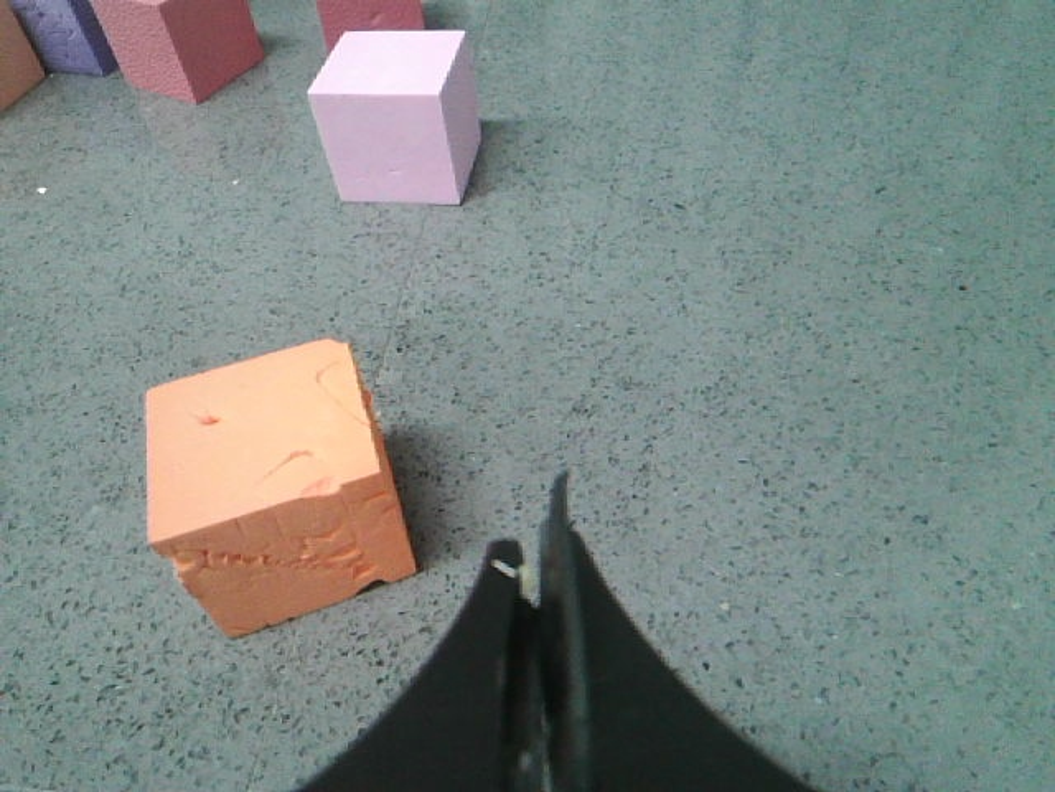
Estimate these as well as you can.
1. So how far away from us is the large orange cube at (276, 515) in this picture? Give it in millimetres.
about 225 millimetres
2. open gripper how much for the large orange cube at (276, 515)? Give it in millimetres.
about 64 millimetres
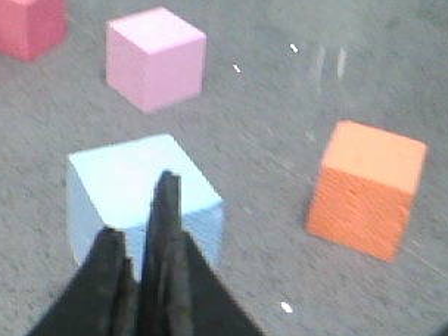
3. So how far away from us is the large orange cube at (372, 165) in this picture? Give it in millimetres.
about 467 millimetres
